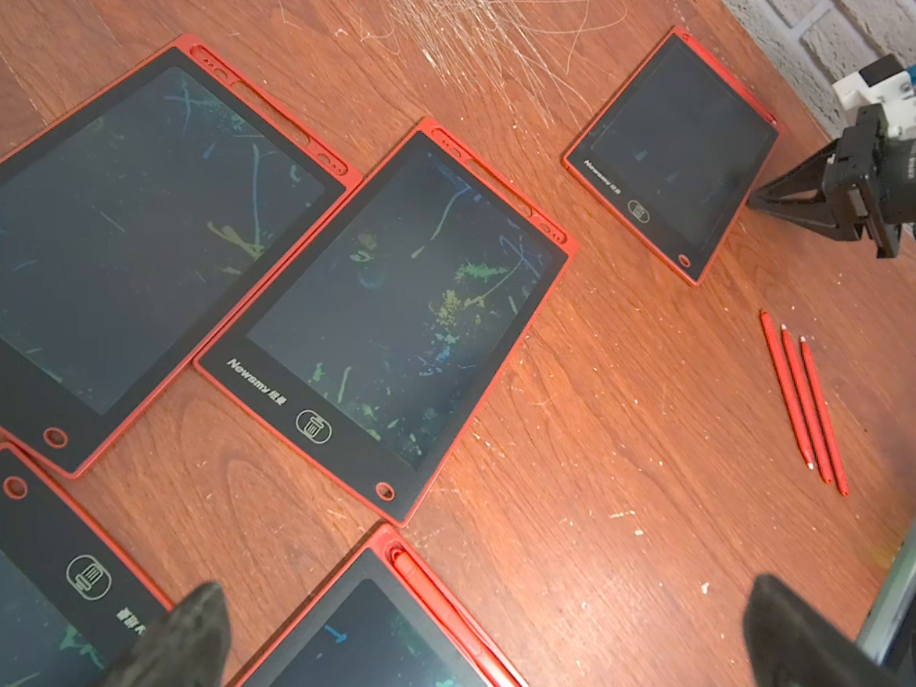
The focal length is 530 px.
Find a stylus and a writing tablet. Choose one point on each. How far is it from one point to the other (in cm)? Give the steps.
Stylus: at (402, 560), depth ≈ 28.6 cm
Writing tablet: at (52, 289), depth ≈ 27.4 cm
Difference across the image ≈ 22.7 cm
Depth difference = 28.6 - 27.4 = 1.2 cm
Total distance = √(difference across the image² + depth difference²) = √(22.7² + 1.2²) = 22.7 cm
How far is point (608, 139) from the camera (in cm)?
43.5
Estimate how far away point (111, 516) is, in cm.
25.4
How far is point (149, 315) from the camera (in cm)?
28.5
